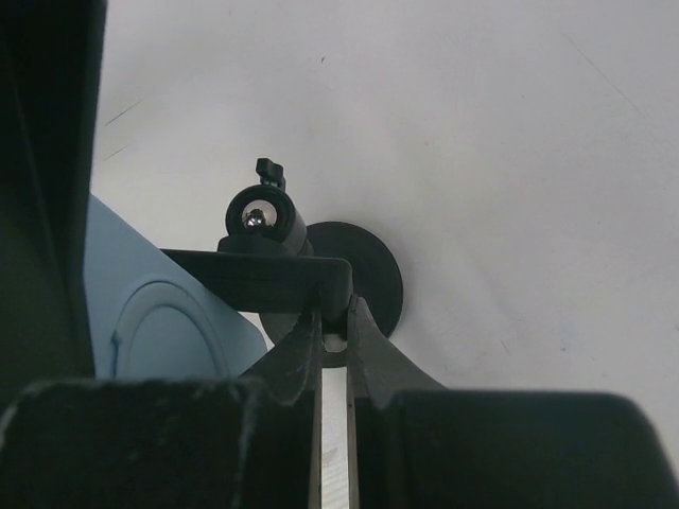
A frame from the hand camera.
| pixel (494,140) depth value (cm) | 33 |
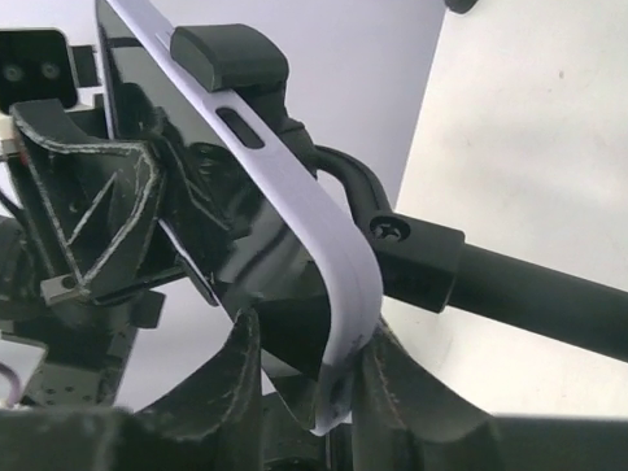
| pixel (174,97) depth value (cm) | 14 |
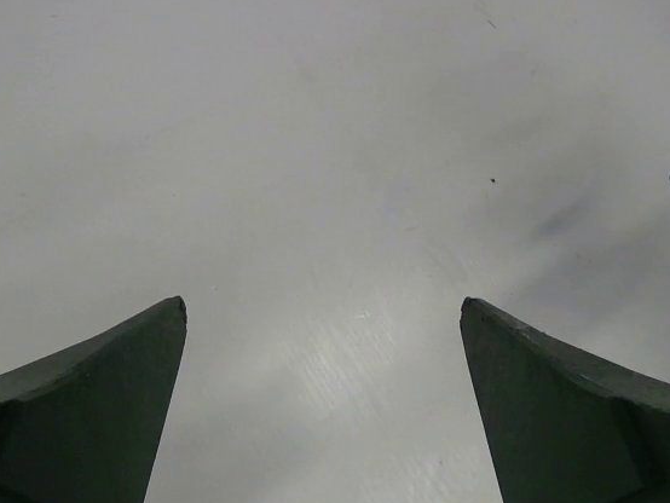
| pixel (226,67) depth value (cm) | 42 |
